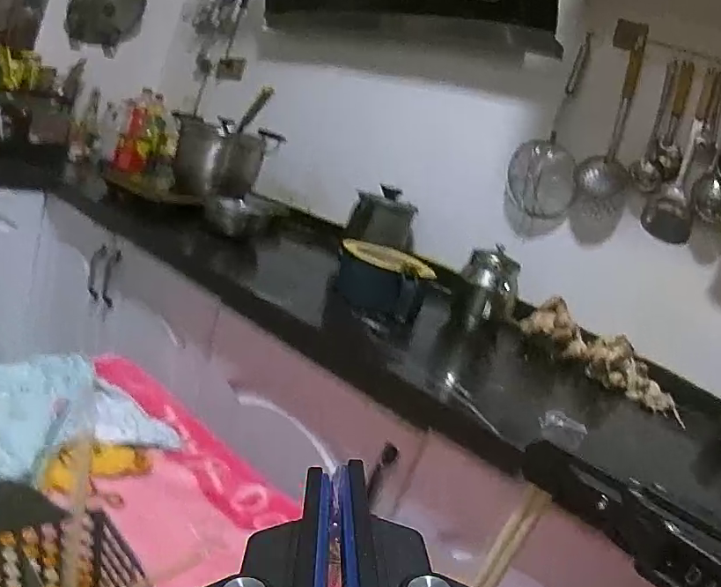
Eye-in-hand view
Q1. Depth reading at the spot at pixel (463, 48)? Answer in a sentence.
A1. I'd say 1.185 m.

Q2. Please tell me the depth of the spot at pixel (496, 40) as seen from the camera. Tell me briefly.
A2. Looks like 1.125 m.

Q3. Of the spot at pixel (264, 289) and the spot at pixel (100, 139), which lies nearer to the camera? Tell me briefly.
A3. The spot at pixel (264, 289), it seems.

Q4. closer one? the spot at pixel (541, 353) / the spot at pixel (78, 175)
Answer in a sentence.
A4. The spot at pixel (541, 353) is closest.

